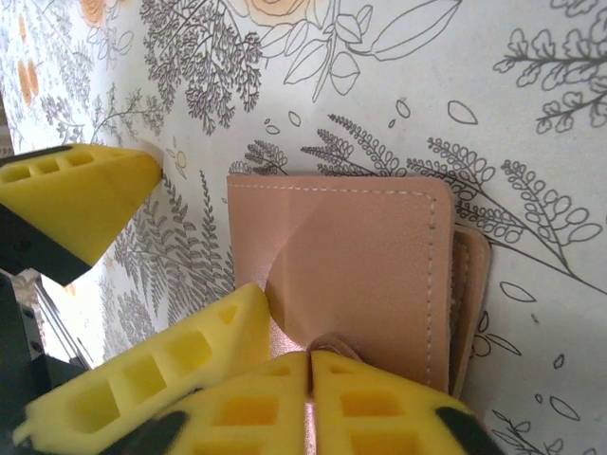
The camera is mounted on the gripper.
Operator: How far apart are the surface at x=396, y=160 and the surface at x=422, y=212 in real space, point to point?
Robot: around 1.7cm
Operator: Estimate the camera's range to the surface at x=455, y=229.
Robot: around 7.6cm
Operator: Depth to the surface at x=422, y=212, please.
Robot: around 7.4cm
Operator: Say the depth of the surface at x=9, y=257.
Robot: around 15.5cm
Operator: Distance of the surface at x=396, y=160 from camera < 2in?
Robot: no
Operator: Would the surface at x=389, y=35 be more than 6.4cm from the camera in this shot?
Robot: yes
